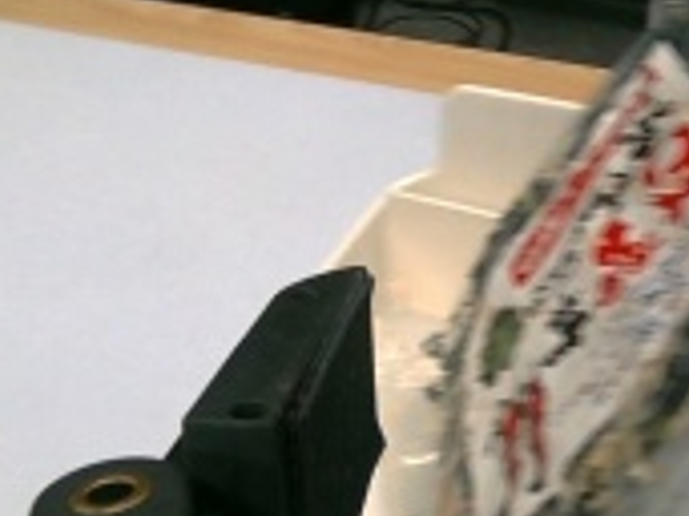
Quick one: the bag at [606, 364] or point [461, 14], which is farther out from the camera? The farther one is point [461, 14].
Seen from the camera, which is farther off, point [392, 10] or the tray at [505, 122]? I'd go with point [392, 10].
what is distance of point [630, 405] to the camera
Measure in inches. Depth: 7.3 inches.
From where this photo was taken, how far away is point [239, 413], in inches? I'd say 3.0 inches.
